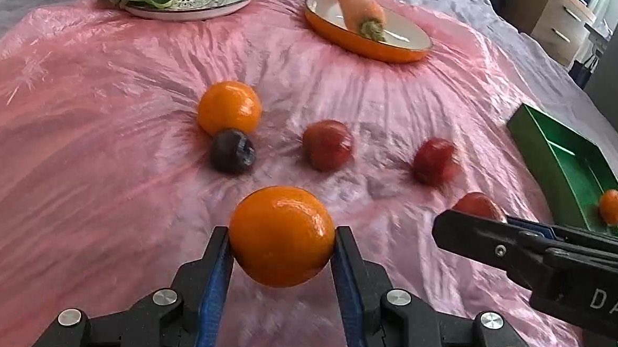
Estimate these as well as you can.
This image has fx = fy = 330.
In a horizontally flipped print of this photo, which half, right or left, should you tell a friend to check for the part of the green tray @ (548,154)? left
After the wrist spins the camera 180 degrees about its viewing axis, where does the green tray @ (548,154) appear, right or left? left
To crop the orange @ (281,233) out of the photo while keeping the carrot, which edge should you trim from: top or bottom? bottom
